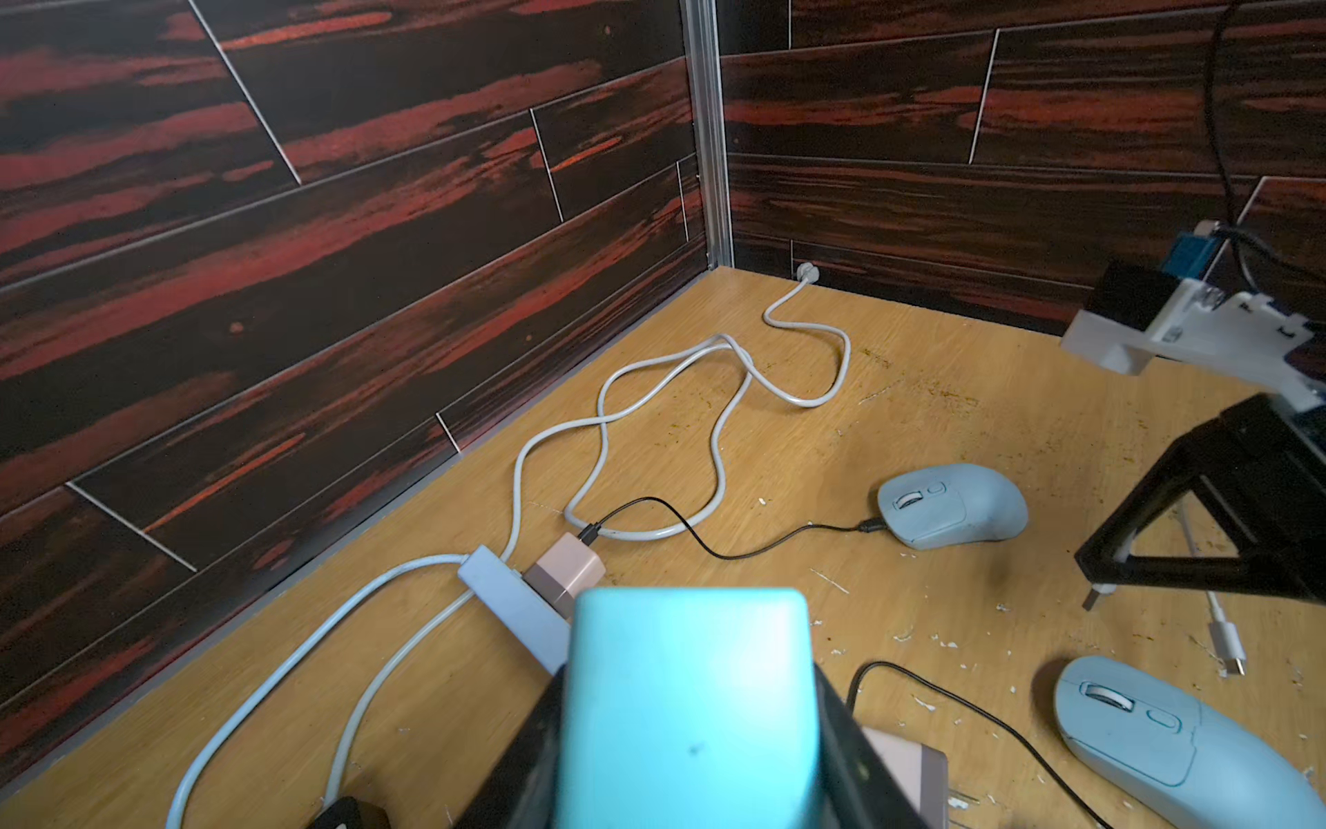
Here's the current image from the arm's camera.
Width across the wireless mouse at pixel x=941, y=505, please. Maybe 56 mm.
What's the camera depth reading for the wireless mouse at pixel x=941, y=505? Depth: 342 mm.
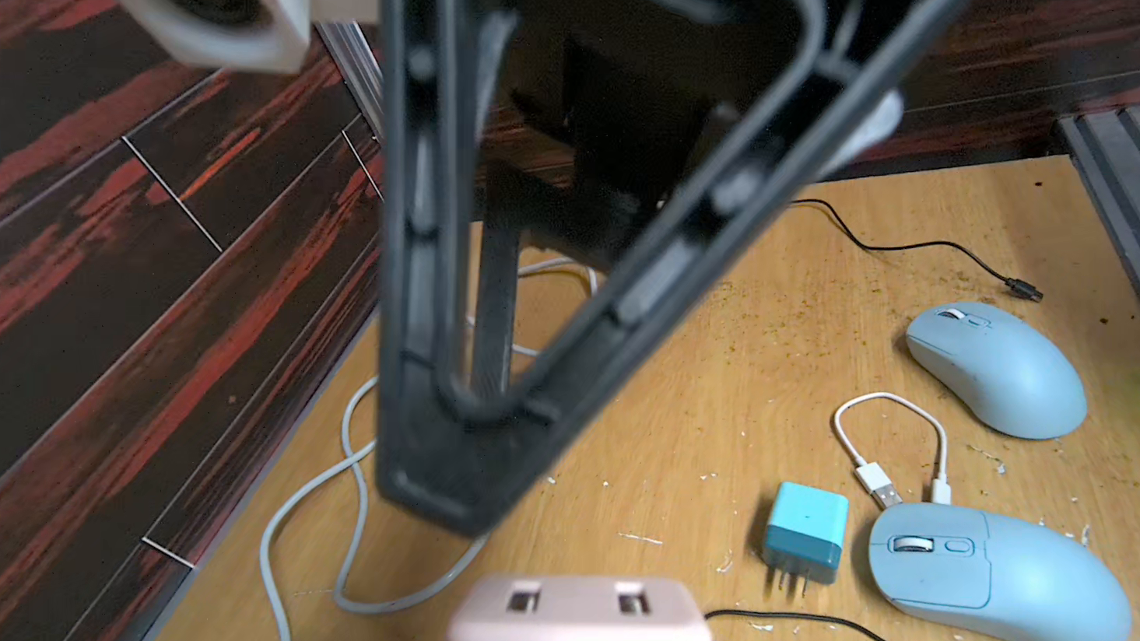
Width across the blue wireless mouse at pixel x=981, y=572, please. Maybe 55 mm.
What's the camera depth reading for the teal charger? Depth: 302 mm.
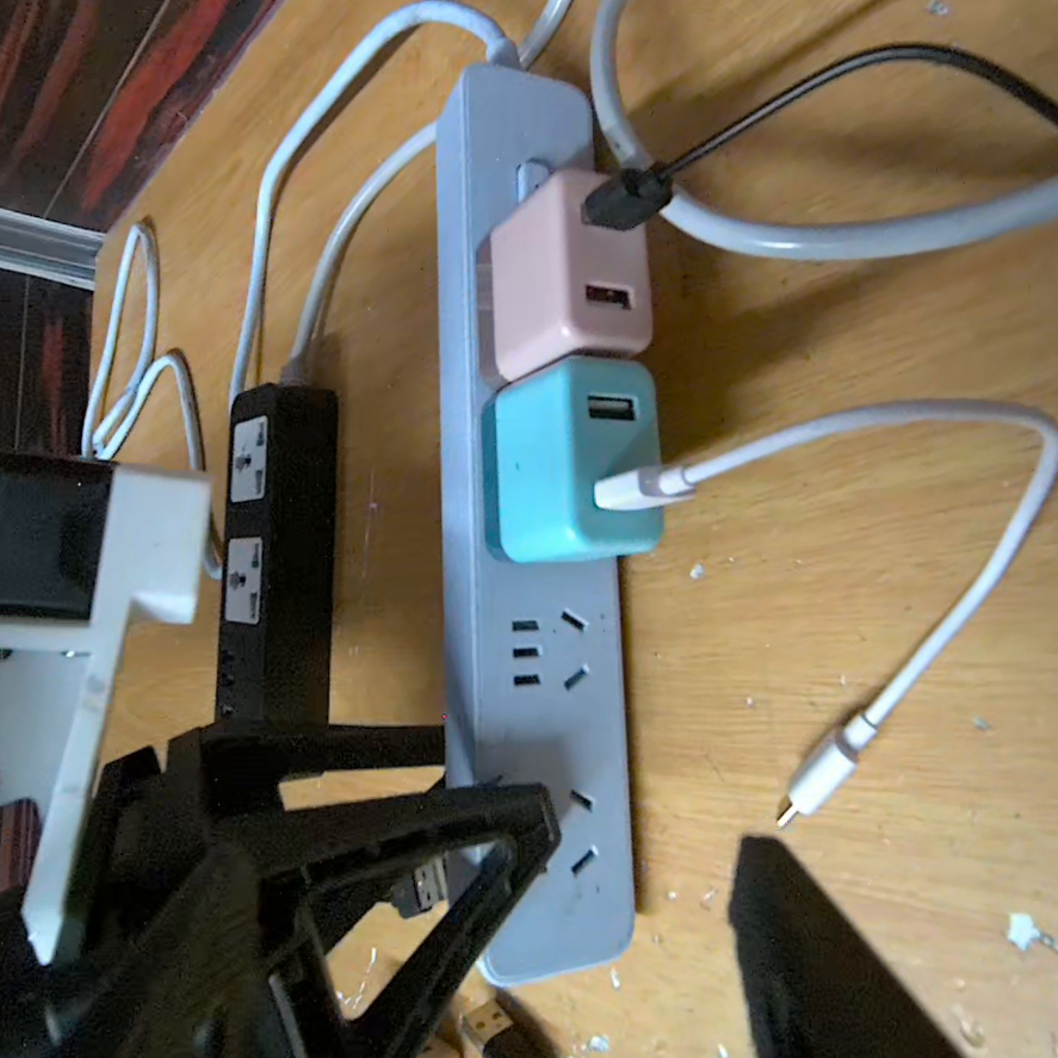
Width across the teal charger at pixel x=574, y=419, please. Maybe 38 mm.
What's the camera depth reading for the pink charger at pixel x=567, y=270? Depth: 182 mm.
